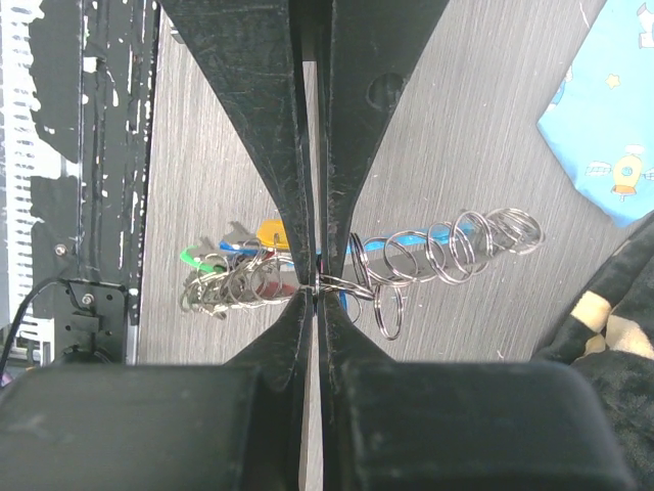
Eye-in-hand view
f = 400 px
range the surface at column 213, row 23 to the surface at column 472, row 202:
37.3 cm
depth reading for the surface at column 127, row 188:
38.5 cm
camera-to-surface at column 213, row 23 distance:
7.0 cm
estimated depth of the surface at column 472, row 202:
40.2 cm
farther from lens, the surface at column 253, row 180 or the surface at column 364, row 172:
the surface at column 253, row 180
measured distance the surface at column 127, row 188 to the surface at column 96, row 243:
6.5 cm
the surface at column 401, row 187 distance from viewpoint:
39.5 cm
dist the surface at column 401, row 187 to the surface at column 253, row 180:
14.4 cm
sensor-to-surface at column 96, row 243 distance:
39.5 cm
